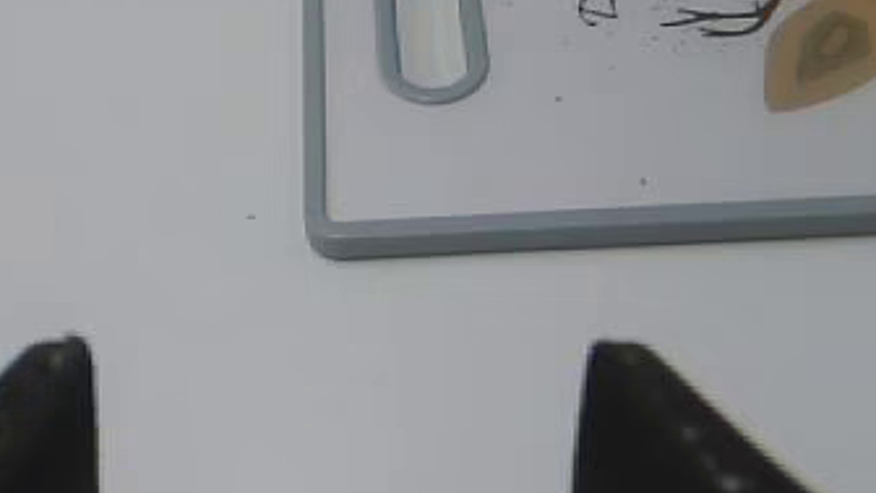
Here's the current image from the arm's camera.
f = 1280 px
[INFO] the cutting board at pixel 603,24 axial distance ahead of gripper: 35 cm
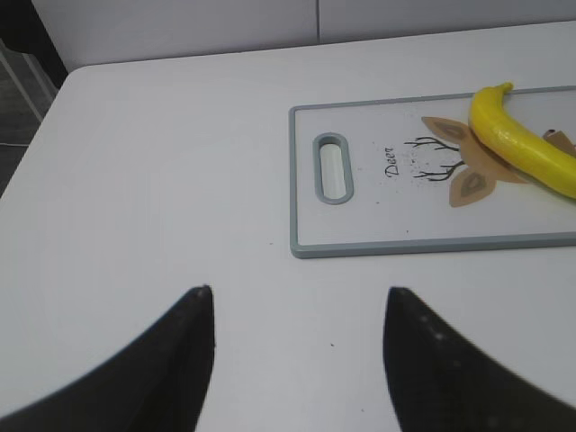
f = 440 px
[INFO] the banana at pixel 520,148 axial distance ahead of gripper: 33 cm
